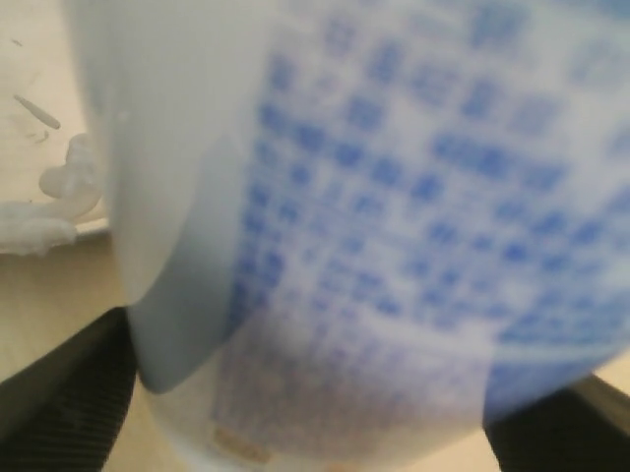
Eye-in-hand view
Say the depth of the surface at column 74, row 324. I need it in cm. 13.1
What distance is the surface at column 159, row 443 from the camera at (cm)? 12.3
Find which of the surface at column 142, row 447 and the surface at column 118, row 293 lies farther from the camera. surface at column 118, row 293
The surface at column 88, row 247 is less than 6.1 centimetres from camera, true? no
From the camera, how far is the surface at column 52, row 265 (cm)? 13.8
